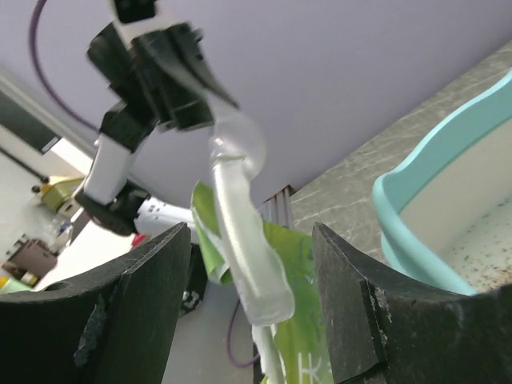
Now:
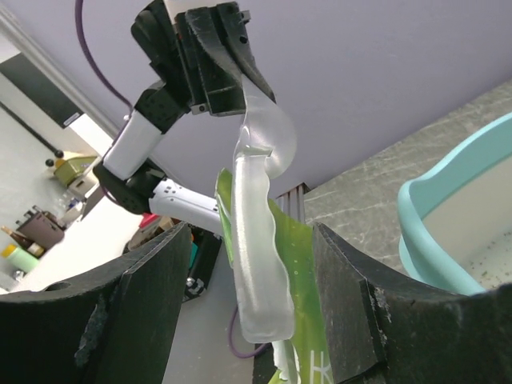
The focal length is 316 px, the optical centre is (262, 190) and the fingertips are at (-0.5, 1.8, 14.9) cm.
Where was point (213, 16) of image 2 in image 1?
[167, 38]
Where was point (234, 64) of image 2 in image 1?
[196, 80]
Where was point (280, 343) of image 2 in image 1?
[266, 350]
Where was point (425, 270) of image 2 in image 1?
[406, 262]
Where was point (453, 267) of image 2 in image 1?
[431, 259]
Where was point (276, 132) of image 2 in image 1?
[246, 138]
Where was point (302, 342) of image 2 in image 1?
[289, 346]
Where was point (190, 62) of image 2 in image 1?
[151, 82]
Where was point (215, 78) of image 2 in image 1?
[177, 95]
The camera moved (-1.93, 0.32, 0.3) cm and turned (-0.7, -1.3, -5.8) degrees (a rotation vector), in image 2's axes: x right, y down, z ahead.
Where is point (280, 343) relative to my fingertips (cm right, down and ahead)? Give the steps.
In image 1: (266, 350)
Lens distortion: small
With the camera's turn undone = (266, 350) rotated by (0.7, 1.3, 5.8) degrees = (257, 345)
Shift in x = 257 - 280 = -23 px
Pixels from centre = 257 - 262 = -5 px
Depth = (focal length * move right - pixels from centre * move ahead) / shift = (316 * (-1.93) - (-5) * 0.3) / (-23) = (-609.88 - (-1.5)) / (-23) = -608.38 / (-23) = 26.5 cm
Right of the camera = (x - centre x) * depth / focal length = (280 - 262) * 26.5 / 316 = 1.5 cm
Down from the camera = (y - centre y) * depth / focal length = (343 - 190) * 26.5 / 316 = 12.8 cm
From the fingertips = (right, down, depth) - fingertips = (1.5, 12.8, 26.5) - (-0.5, 1.8, 14.9) = (2.0, 11.0, 11.6) cm
Would closing now pinch that exact spot? no
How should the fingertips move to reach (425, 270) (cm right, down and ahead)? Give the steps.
In image 1: (406, 262)
Lens distortion: small
With the camera's turn undone = (406, 262) rotated by (0.7, 1.3, 5.8) degrees = (406, 273)
Shift in x = 406 - 425 = -19 px
Pixels from centre = 406 - 262 = 144 px
Depth = (focal length * move right - pixels from centre * move ahead) / shift = (316 * (-1.93) - 144 * 0.3) / (-19) = (-609.88 - 43.2) / (-19) = -653.08 / (-19) = 34.4 cm
Right of the camera ≈ 18.0 cm
Down from the camera ≈ 8.8 cm
From the fingertips = (right, down, depth) - fingertips = (18.0, 8.8, 34.4) - (-0.5, 1.8, 14.9) = (18.5, 7.0, 19.5) cm
Would closing now pinch that exact spot? no
